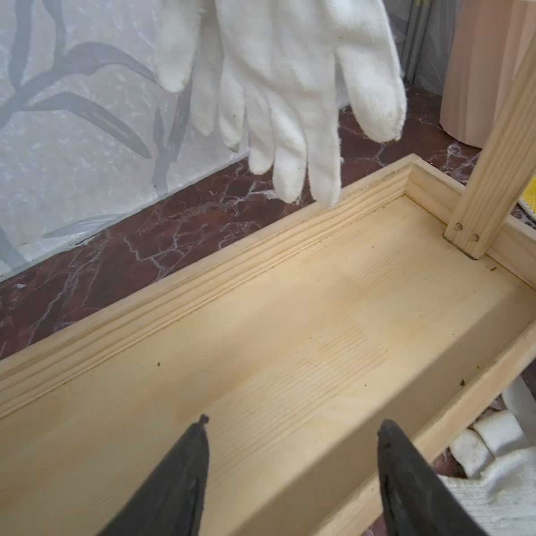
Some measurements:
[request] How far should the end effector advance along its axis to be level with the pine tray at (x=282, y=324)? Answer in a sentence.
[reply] The gripper's remaining advance to be level with the pine tray at (x=282, y=324) is 18.6cm.
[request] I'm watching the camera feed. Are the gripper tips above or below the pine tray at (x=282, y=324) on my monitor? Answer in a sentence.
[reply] In the shot, the gripper tips are below the pine tray at (x=282, y=324).
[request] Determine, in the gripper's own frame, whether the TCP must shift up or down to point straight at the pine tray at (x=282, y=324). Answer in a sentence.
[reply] In the gripper's own frame, pointing straight at the pine tray at (x=282, y=324) requires the gripper to move down.
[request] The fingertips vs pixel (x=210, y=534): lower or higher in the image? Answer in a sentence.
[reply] The fingertips are higher in the image.
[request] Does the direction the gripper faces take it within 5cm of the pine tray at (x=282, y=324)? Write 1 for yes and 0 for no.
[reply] 0
